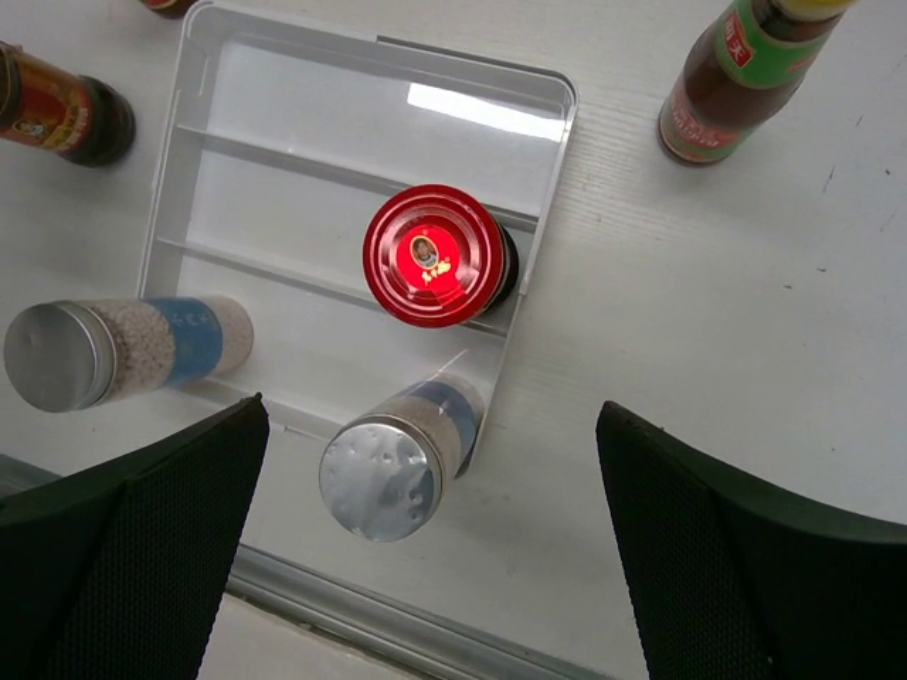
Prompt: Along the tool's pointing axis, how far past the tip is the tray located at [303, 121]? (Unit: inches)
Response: 11.7 inches

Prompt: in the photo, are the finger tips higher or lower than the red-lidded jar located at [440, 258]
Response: Lower

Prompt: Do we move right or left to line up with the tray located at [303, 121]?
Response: Left

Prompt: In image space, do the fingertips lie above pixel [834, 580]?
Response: Yep

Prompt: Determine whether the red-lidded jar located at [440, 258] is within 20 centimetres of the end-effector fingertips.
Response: Yep

